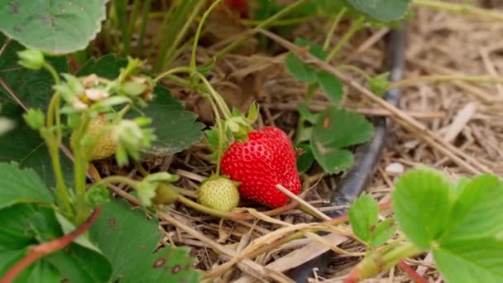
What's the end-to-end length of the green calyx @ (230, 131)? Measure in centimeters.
3.0 centimeters.
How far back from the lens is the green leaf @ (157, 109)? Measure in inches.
19.3 inches.
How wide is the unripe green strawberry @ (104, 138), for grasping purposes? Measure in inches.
0.7 inches.
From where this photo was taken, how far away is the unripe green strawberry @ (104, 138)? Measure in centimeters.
47.8 centimeters.
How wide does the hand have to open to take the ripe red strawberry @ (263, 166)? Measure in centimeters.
3.2 centimeters.
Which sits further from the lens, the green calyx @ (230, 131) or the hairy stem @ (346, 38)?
The hairy stem.
